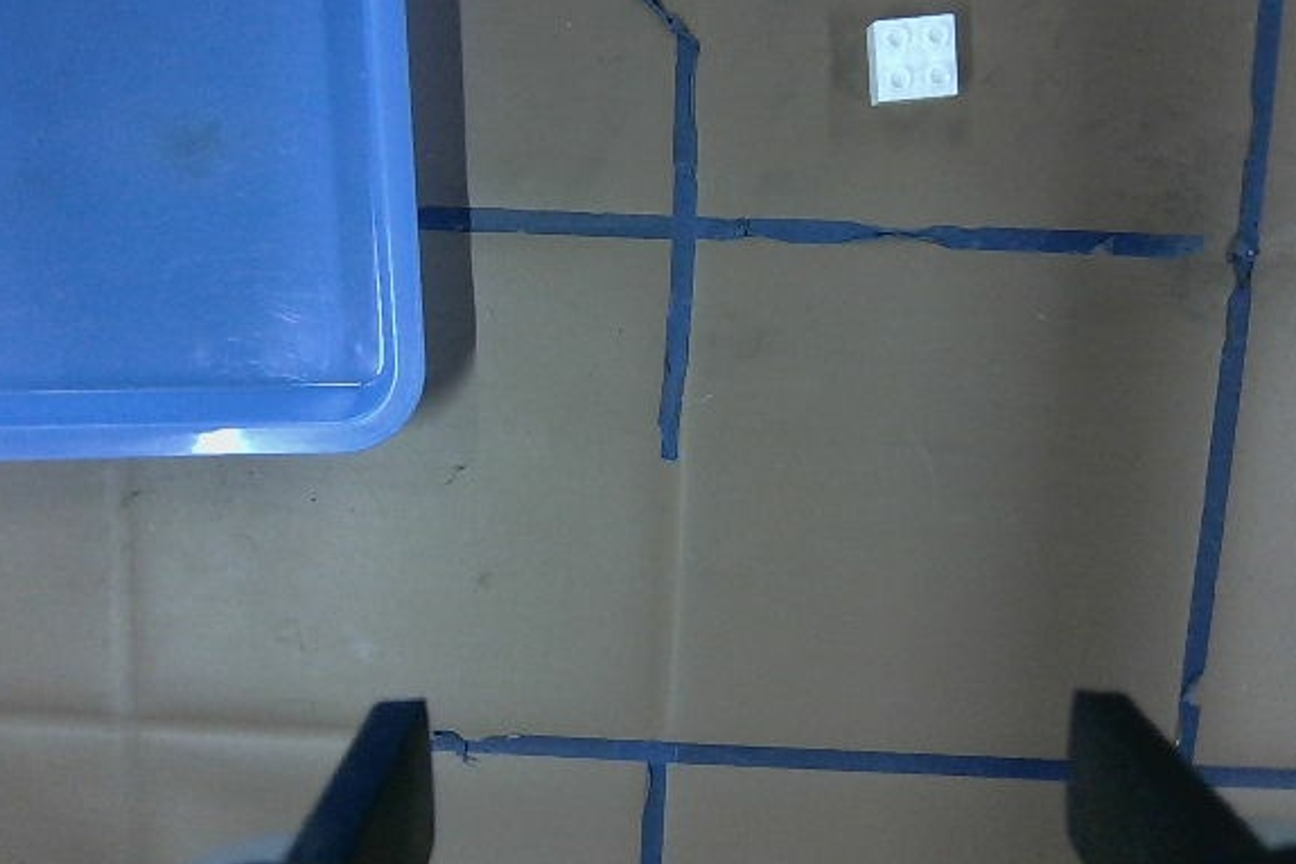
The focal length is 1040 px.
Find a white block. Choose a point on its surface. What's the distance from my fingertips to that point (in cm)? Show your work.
Where the fingertips would meet: at (745, 725), depth ≈ 16.0 cm
White block: at (911, 48), depth ≈ 41.1 cm
Ahead = object depth − fingertip depth = 41.1 − 16.0 = 25.1 cm
Right of the fingertips ≈ 8.2 cm
Down from the fingertips ≈ -17.2 cm
Straight-line distance = √(ahead² + right² + down²) = √(25.1² + 8.2² + (-17.2)²) = 31.5 cm
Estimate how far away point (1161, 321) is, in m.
0.443
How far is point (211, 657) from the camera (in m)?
0.474
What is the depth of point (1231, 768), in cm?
47.1
